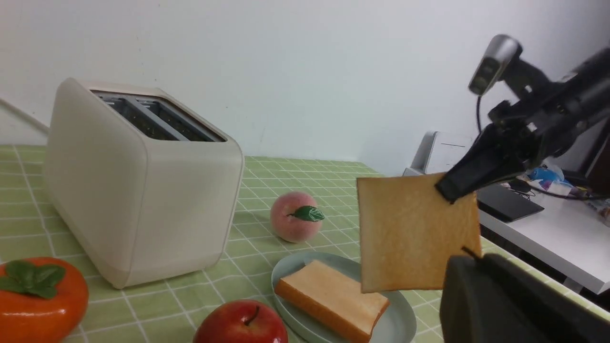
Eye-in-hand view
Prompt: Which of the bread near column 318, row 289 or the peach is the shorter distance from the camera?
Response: bread

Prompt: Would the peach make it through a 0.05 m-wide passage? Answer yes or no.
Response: No

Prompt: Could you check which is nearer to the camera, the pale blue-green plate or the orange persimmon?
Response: orange persimmon

